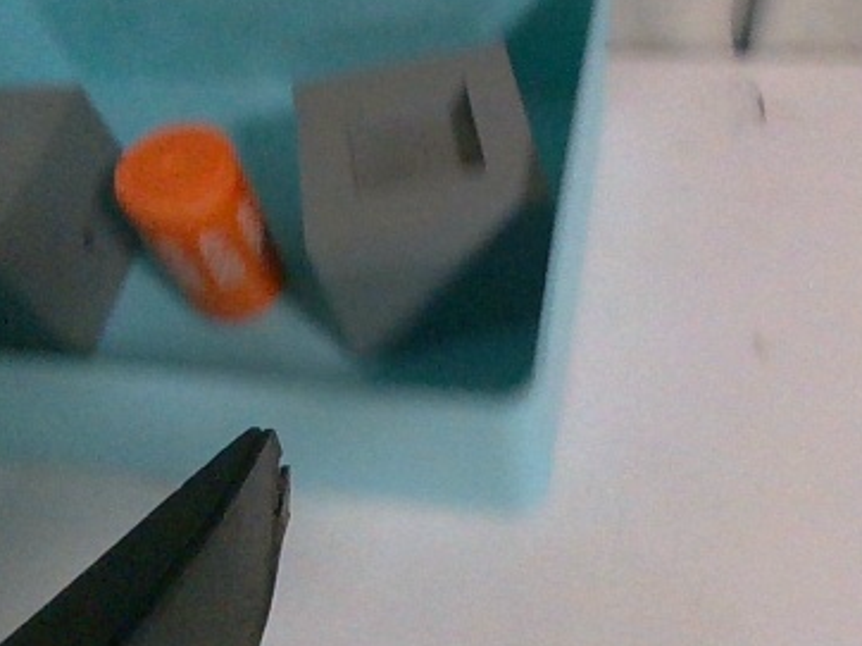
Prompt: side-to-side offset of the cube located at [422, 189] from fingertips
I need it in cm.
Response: left: 5.8 cm

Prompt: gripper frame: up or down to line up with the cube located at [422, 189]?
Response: down

